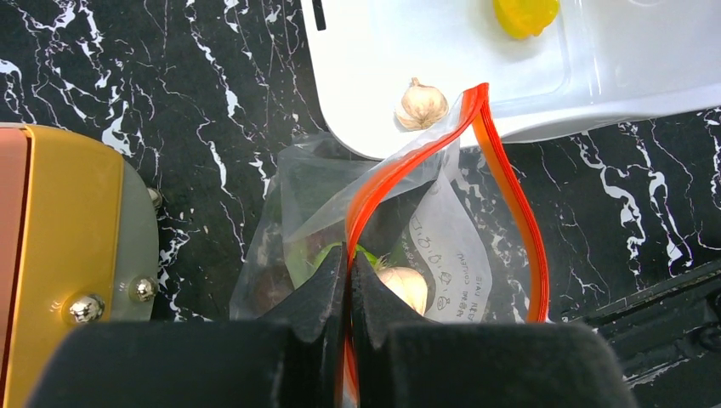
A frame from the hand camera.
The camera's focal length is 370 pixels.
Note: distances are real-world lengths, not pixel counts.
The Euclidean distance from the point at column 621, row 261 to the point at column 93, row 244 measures 478 mm.
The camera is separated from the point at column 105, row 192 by 260 mm.
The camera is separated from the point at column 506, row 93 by 382 mm.
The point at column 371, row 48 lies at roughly 380 mm from the camera.
